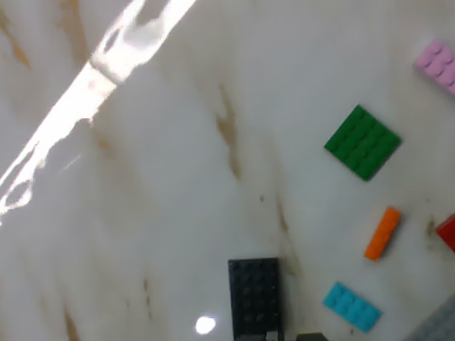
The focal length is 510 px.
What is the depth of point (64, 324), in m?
0.344
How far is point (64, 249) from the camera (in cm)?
33.6
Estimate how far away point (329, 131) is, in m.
0.298
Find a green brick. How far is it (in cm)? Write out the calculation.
Pixel: (363, 142)
Opposite edges: (340, 125), (385, 162)
Size in the image = sqrt((385 - 340)**2 + (162 - 125)**2) = 58 px
True size ~ 3.3 cm
Distance from the camera = focal length * true size / size in the image = 510 * 3.3 / 58 = 29.0 cm
